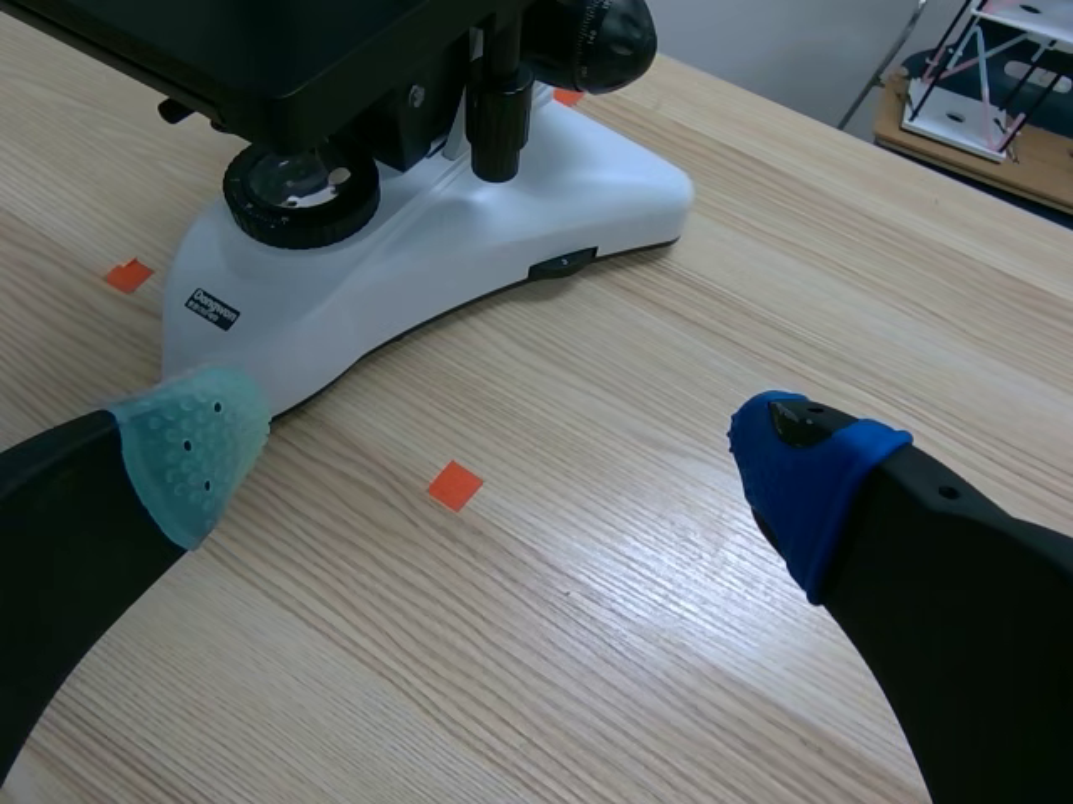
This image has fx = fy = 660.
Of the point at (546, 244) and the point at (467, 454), the point at (467, 454) is lower.
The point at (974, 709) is 0.213 m above the table.
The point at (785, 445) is 0.200 m above the table.
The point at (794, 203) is 0.000 m above the table.
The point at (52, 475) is 0.210 m above the table.
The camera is 0.287 m above the table.
